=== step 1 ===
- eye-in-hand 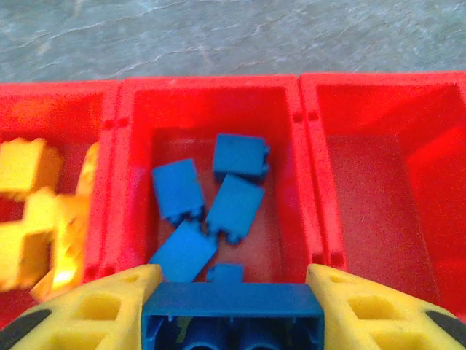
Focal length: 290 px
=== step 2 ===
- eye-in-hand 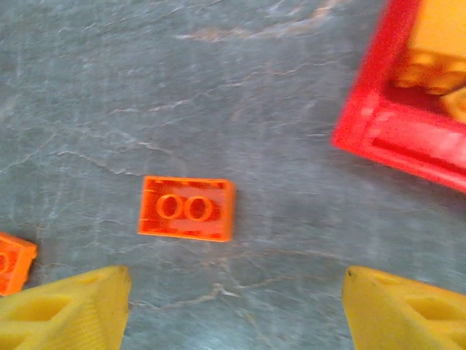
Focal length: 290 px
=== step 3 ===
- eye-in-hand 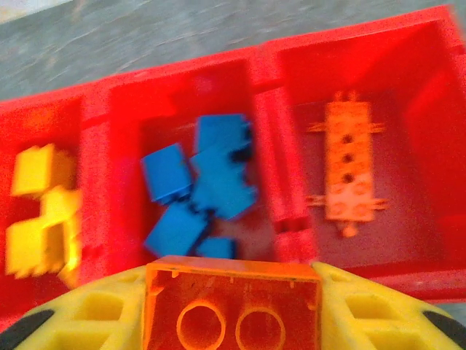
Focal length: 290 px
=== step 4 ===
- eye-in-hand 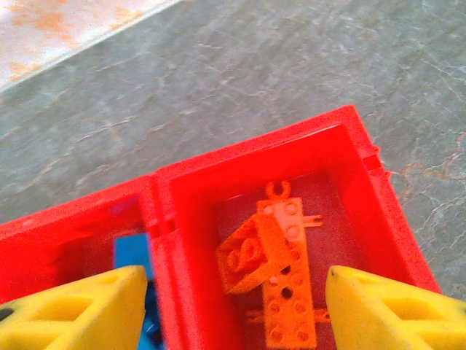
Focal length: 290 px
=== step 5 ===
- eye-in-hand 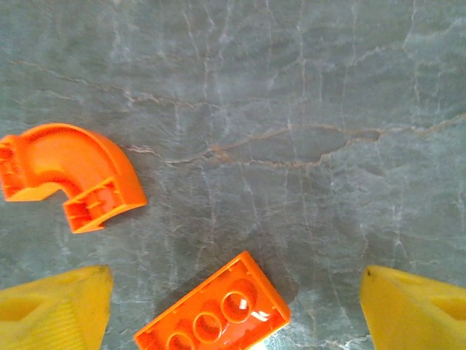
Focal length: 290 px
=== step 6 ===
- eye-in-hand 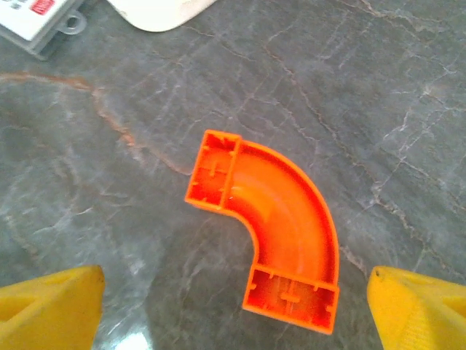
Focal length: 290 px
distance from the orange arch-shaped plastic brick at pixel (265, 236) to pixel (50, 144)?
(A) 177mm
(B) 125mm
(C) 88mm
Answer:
(B) 125mm
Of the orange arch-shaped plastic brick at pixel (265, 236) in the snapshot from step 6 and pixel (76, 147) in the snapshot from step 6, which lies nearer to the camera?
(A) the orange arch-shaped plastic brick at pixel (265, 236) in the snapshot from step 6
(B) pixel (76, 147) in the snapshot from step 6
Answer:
(A) the orange arch-shaped plastic brick at pixel (265, 236) in the snapshot from step 6
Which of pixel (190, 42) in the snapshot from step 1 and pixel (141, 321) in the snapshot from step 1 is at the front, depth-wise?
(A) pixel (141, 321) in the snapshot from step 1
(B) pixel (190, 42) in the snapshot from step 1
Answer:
(A) pixel (141, 321) in the snapshot from step 1
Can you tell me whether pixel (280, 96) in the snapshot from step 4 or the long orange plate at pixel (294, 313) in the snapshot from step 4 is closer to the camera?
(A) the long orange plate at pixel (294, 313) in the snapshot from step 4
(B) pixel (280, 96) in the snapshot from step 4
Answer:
(A) the long orange plate at pixel (294, 313) in the snapshot from step 4
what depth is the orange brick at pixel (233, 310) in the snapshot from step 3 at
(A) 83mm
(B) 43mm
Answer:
(A) 83mm
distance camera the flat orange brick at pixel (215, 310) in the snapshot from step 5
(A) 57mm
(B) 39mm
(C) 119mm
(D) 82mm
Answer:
(C) 119mm
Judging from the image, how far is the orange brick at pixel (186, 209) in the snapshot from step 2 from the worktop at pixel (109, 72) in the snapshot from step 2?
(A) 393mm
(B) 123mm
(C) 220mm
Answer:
(B) 123mm
